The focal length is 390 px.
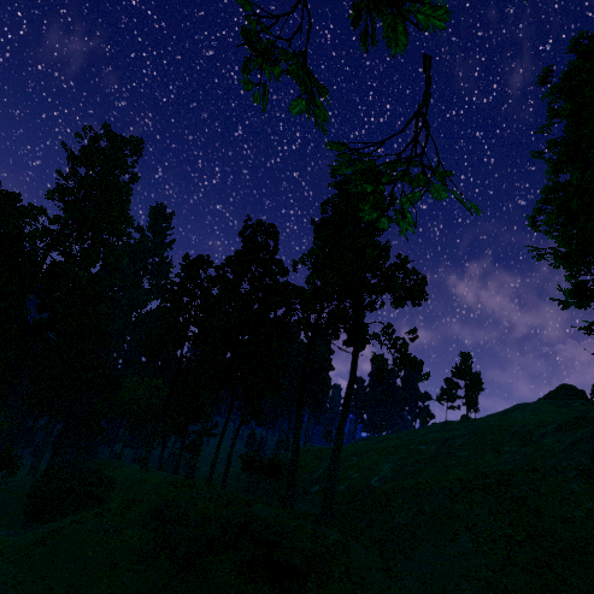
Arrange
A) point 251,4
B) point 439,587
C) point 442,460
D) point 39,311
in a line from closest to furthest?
point 251,4 → point 439,587 → point 442,460 → point 39,311

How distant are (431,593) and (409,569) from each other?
2438mm

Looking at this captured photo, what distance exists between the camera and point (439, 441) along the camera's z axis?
46.8 m

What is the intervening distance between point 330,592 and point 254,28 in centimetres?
2601

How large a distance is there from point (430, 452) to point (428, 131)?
153 feet

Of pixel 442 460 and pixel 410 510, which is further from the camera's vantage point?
pixel 442 460

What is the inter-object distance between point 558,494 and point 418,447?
2012 centimetres

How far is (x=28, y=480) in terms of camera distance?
6515cm

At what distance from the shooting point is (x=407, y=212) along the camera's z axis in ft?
8.12

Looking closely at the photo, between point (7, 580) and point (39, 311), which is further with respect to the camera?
point (39, 311)

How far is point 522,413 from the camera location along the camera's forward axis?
179ft

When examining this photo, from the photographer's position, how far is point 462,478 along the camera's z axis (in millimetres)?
32371

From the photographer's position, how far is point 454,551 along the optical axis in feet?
79.0

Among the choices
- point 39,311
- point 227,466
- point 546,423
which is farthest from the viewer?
point 39,311

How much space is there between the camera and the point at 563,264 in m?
16.4

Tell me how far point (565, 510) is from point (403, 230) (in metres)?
31.4

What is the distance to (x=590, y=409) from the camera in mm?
49756

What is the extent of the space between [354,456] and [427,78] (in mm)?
50083

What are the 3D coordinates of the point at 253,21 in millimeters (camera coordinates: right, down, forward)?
(-341, -2120, 2964)

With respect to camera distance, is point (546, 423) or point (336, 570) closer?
point (336, 570)

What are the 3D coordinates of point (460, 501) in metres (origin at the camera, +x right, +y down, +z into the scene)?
(12.20, 15.33, 29.48)

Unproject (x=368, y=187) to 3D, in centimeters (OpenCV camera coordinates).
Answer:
(53, -83, 296)

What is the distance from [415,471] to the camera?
39024 mm
